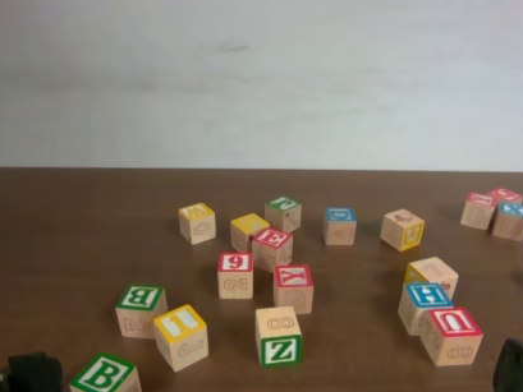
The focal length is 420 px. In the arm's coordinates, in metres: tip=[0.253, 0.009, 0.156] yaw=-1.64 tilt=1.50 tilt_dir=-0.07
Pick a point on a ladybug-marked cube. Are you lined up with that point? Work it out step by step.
Ladybug-marked cube: at (106, 391)
Spot straight below the gripper: below the picture
Gap right in the picture ≈ -0.094 m
Gap up in the picture ≈ 0.101 m
Picture right, in the arm's axes = (cos(yaw), sin(yaw)) = (cos(-1.64), sin(-1.64)) = (-0.069, -0.998)
Picture up, in the arm's axes = (-sin(yaw), cos(yaw)) = (0.998, -0.069)
Move = gap right · picture right + gap up · picture up = -0.094 · (-0.069, -0.998) + 0.101 · (0.998, -0.069) = (0.107, 0.087) m
Target = tip + move = (0.253, 0.009) + (0.107, 0.087) = (0.360, 0.096) m
Length of the move = √(0.107² + 0.087²) = 0.138 m
Lined up (within 0.02 m)? 0.138 ≥ 0.02, so no
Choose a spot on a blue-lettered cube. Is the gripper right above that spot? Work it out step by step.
Blue-lettered cube: at (425, 296)
Spot straight below the gripper: below the picture
Gap right in the picture ≈ 0.129 m
Gap up in the picture ≈ 0.193 m
Picture right, in the arm's axes = (cos(yaw), sin(yaw)) = (cos(-1.64), sin(-1.64)) = (-0.069, -0.998)
Picture up, in the arm's axes = (-sin(yaw), cos(yaw)) = (0.998, -0.069)
Move = gap right · picture right + gap up · picture up = 0.129 · (-0.069, -0.998) + 0.193 · (0.998, -0.069) = (0.184, -0.142) m
Target = tip + move = (0.253, 0.009) + (0.184, -0.142) = (0.437, -0.133) m
Length of the move = √(0.184² + (-0.142)²) = 0.232 m
Lined up (within 0.02 m)? 0.232 ≥ 0.02, so no
